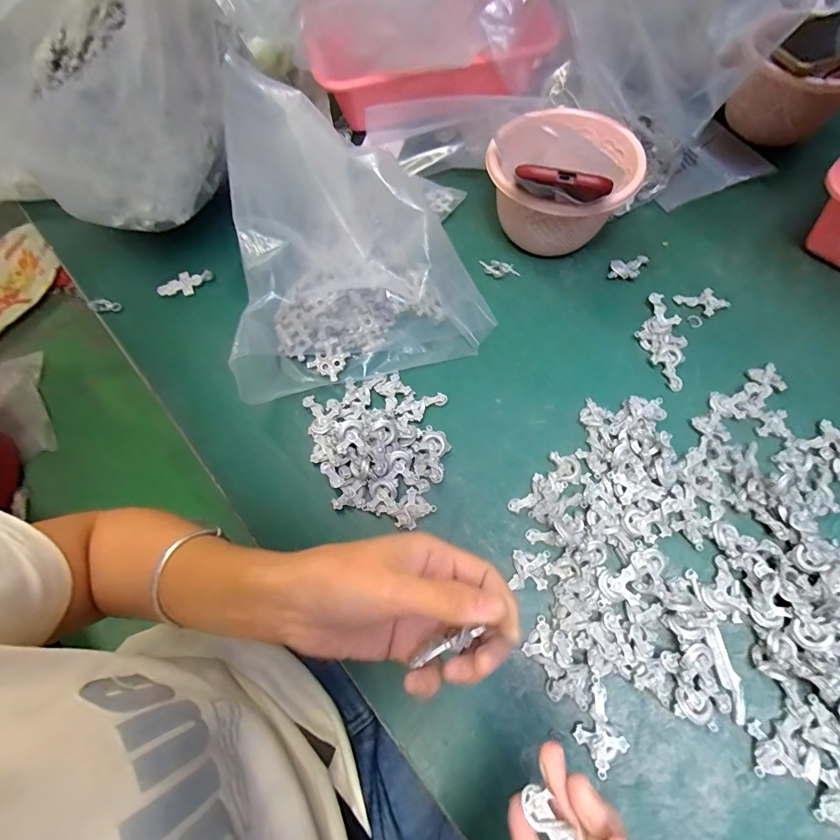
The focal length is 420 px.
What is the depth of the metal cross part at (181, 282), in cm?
46.2
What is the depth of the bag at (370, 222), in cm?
40.8
